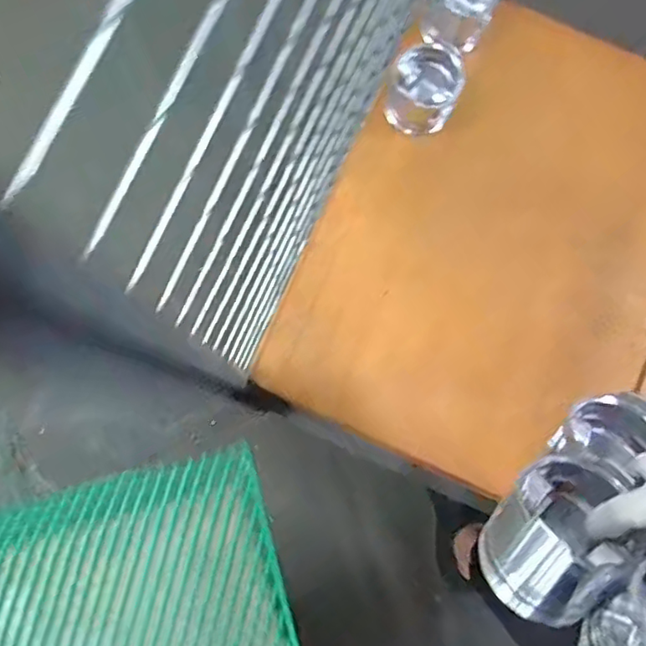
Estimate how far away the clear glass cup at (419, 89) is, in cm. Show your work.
Opposite edges: (424, 42), (424, 135)
Physical size ≈ 12.4 cm
Size in pixels = 135 - 42 = 93 px
Focal length ≈ 590 px
Depth = focal length * physical size / size in pixels = 590 * 12.4 / 93 = 78.7 cm
